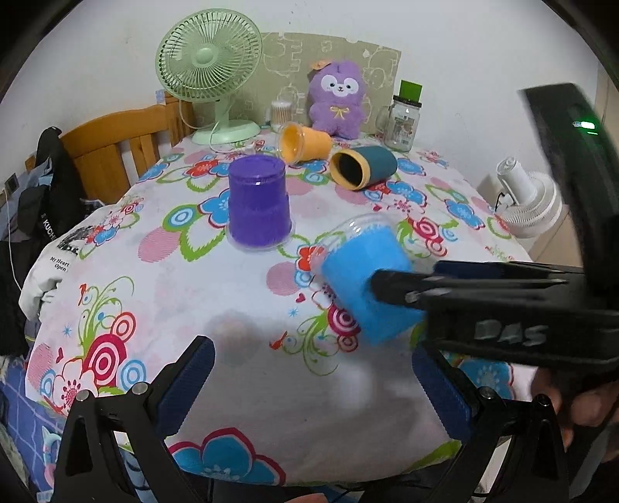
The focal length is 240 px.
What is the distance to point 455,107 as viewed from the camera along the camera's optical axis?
1.674 feet

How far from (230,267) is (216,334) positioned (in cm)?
7.1

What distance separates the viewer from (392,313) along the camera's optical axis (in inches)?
5.69

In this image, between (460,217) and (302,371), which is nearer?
(302,371)

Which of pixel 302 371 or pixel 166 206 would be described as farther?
pixel 166 206

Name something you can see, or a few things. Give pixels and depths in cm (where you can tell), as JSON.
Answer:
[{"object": "blue cup", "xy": [364, 279], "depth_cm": 15.2}, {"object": "purple cup", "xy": [258, 207], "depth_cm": 20.4}, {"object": "dark teal cup", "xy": [364, 167], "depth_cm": 29.7}, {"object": "orange cup", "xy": [304, 142], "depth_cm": 33.9}, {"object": "wooden chair", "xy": [115, 129]}, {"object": "green fan", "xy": [211, 70]}]

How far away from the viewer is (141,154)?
21.55 inches

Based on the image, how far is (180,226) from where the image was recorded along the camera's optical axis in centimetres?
25.2

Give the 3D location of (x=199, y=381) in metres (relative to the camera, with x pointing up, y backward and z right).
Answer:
(-0.049, -0.088, -0.049)

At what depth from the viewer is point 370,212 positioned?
0.984 ft

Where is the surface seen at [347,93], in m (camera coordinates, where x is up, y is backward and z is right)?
(0.420, -0.447, 0.086)

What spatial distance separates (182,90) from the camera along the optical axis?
320mm

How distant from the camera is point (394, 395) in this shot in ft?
0.49

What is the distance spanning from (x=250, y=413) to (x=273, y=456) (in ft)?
0.11

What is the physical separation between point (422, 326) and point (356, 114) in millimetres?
516

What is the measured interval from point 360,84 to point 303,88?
15.5 cm

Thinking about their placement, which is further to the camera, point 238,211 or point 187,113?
point 187,113

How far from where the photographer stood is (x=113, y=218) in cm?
25.7
